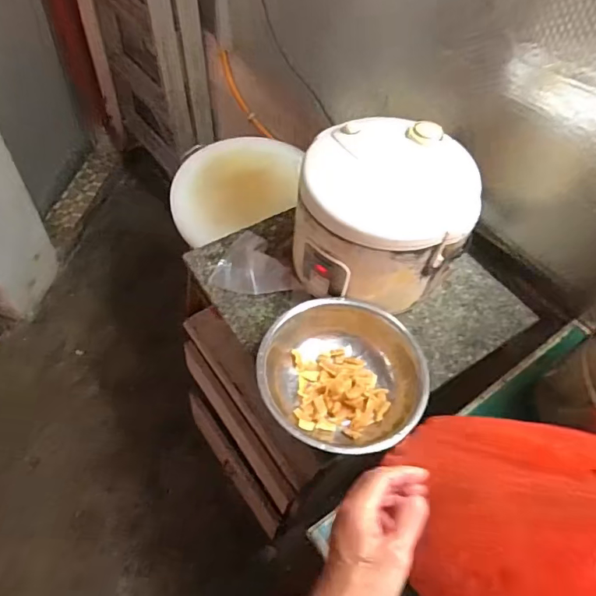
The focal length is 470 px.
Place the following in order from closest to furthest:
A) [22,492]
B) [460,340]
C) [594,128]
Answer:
1. [594,128]
2. [460,340]
3. [22,492]

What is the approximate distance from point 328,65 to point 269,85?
29.2 centimetres

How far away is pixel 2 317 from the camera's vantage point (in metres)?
1.521

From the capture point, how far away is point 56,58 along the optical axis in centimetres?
171.8

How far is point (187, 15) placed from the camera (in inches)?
53.17

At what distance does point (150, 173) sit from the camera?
90.36 inches

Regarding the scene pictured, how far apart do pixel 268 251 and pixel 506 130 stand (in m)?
0.518

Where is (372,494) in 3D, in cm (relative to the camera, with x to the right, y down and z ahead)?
(6.6, 17.6, 42.4)

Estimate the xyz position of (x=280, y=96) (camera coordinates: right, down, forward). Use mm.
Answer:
(-49, -528, 1231)

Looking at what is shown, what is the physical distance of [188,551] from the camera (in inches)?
52.30

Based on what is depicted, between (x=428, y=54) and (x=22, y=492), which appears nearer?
(x=428, y=54)

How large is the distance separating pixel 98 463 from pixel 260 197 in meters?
1.013

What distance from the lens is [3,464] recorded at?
56.85 inches

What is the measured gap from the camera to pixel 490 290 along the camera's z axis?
0.880m

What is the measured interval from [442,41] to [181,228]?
0.673 metres

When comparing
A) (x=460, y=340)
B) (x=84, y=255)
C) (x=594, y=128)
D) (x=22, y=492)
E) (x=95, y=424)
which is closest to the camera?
(x=594, y=128)

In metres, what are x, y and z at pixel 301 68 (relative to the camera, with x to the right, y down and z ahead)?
(0.007, -0.503, 1.031)

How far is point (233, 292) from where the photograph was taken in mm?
825

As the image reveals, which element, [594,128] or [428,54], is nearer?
[594,128]

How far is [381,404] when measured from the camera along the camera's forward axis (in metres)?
0.712

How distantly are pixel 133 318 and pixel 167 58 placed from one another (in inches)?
35.29

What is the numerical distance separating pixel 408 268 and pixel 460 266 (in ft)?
0.883

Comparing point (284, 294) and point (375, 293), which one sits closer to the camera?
point (375, 293)
